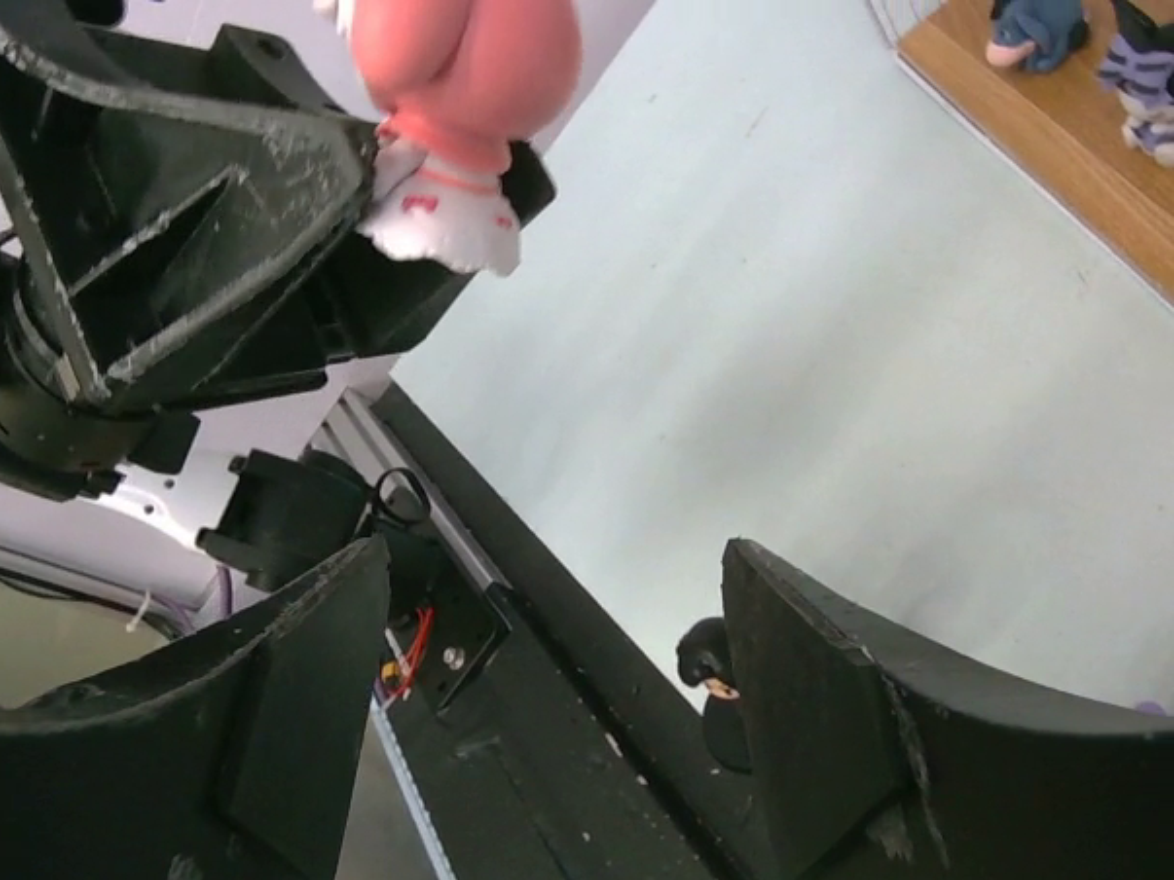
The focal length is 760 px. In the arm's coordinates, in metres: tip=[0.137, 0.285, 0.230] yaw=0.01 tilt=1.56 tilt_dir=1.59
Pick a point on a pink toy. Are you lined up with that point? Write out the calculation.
Pink toy: pixel (466, 76)
Going straight down, the gripper lands at: (953, 787)
Error right in the image ≈ 0.039 m, ignoring height (the point only appears left of the landing spot because of the viewpoint)
Error up in the image ≈ 0.044 m
Image right, in the arm's axes = (cos(yaw), sin(yaw)) = (cos(0.01), sin(0.01)) = (1.000, 0.010)
Image up, in the arm's axes = (-sin(yaw), cos(yaw)) = (-0.010, 1.000)
Move = error right × image right + error up × image up = 0.039 × (1.000, 0.010) + 0.044 × (-0.010, 1.000) = (0.039, 0.044) m
Target = tip + move = (0.137, 0.285) + (0.039, 0.044) = (0.176, 0.329) m
Length of the move = √(0.039² + 0.044²) = 0.059 m
Lined up (within 0.02 m)? 0.059 ≥ 0.02, so no
